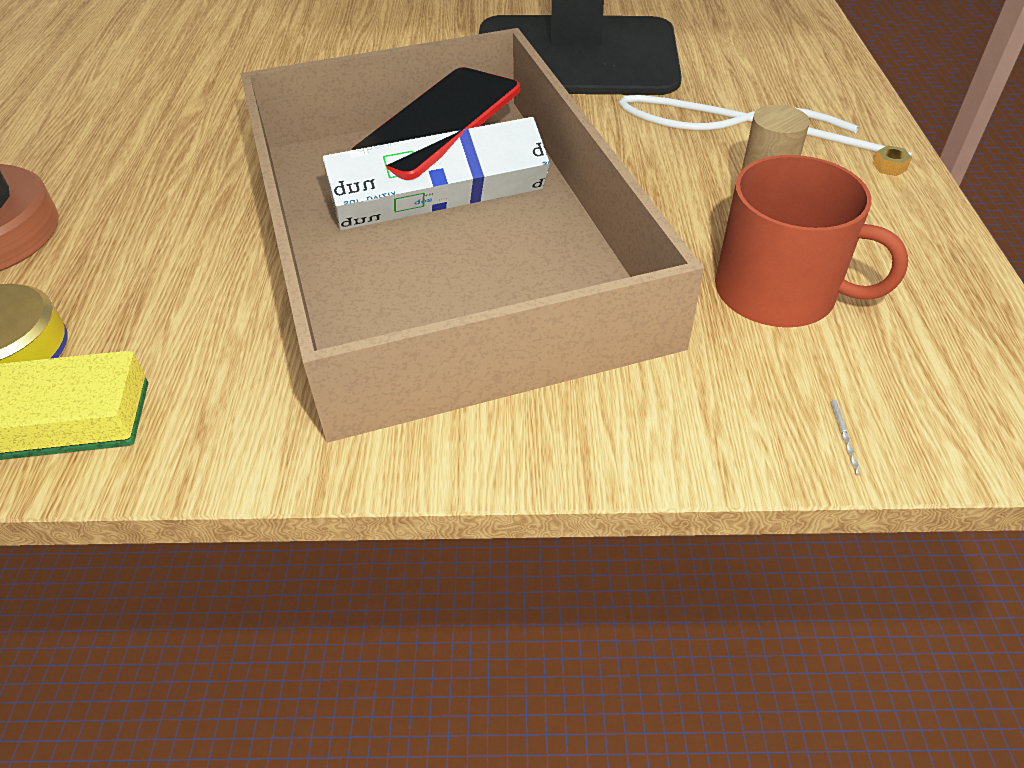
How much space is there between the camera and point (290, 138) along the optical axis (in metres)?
0.77

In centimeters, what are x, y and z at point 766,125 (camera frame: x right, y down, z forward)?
(19.4, -19.7, 61.8)

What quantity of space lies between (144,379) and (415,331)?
211 millimetres

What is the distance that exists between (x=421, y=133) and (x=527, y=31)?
1.016 feet

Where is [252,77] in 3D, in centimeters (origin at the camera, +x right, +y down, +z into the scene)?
(-23.0, -27.2, 72.0)

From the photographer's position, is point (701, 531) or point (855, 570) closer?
point (701, 531)

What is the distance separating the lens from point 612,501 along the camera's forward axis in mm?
495

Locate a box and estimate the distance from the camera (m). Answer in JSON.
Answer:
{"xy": [445, 182], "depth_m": 0.663}

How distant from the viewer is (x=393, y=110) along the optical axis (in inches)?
30.86

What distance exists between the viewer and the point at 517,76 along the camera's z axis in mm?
786

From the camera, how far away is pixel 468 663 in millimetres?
1334

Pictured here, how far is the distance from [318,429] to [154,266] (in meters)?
0.24

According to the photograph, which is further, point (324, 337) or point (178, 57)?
point (178, 57)

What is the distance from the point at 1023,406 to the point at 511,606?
39.25 inches

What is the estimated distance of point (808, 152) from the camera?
0.75 m

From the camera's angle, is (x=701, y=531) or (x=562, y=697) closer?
(x=701, y=531)

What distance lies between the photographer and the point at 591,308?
52.0 centimetres

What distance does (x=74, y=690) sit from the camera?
51.77 inches
